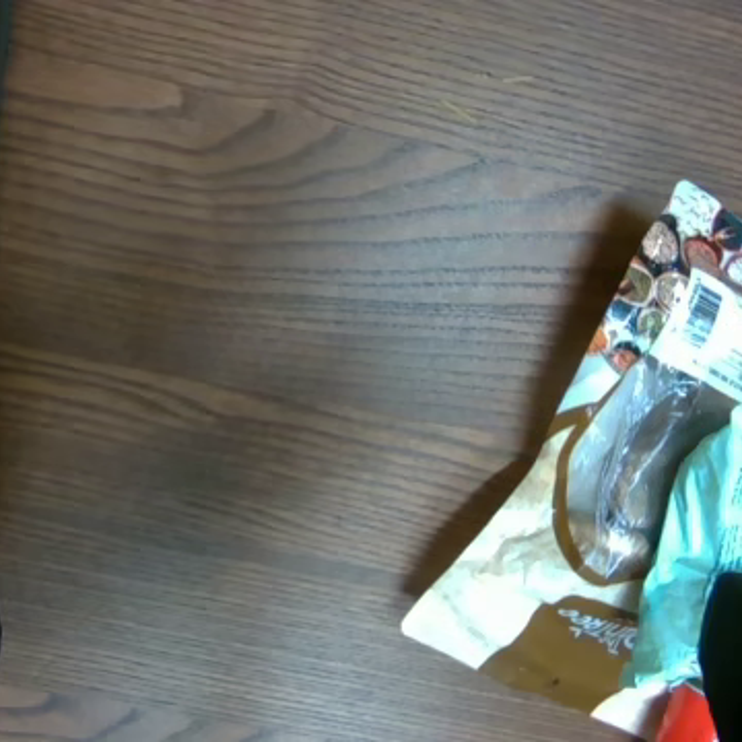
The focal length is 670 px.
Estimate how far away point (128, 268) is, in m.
0.293
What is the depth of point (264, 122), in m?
0.288
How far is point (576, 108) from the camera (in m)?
0.293
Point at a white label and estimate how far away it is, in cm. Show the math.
Location: (716, 339)
Opposite edges: (698, 379), (739, 300)
Span in pixels = sqrt((739 - 698)^2 + (379 - 300)^2) = 89 px
True span ≈ 3.6 cm
Distance from the camera = focal length * true span / span in pixels = 670 * 3.6 / 89 = 27.1 cm
